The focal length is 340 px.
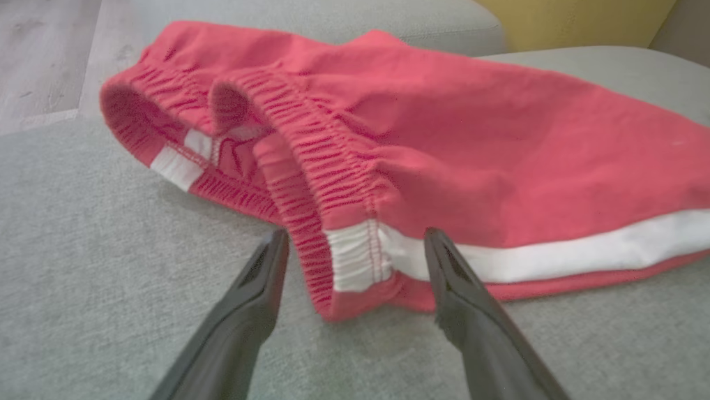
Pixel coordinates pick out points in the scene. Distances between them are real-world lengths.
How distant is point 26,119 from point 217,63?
1074 millimetres

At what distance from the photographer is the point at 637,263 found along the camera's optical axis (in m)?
0.133

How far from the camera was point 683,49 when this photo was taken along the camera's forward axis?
0.648 m

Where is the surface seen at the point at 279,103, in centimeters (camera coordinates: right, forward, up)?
(-2.3, 10.6, 3.0)

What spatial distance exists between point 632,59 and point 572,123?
0.339 meters

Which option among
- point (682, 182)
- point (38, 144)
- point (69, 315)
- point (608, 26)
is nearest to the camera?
point (69, 315)

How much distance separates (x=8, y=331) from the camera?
108mm

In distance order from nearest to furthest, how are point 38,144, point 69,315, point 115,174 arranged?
point 69,315 → point 115,174 → point 38,144

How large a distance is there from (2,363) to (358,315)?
4.55 inches

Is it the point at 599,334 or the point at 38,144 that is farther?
the point at 38,144

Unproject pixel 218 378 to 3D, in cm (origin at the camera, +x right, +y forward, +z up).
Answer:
(-2.5, 6.0, -3.3)

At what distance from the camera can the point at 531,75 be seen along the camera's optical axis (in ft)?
0.507

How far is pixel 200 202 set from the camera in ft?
0.516

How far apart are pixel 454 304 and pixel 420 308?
0.043 meters

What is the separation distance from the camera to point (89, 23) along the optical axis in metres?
1.361

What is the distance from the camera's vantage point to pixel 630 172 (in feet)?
0.496

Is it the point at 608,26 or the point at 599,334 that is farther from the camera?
the point at 608,26

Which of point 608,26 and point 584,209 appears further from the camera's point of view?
point 608,26

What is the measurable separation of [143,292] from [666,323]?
0.652 feet

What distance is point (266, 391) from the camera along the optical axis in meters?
0.100

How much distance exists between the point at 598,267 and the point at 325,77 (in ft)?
0.421

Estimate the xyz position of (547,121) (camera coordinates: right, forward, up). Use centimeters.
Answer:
(9.1, 16.2, 3.7)

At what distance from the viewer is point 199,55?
134 millimetres
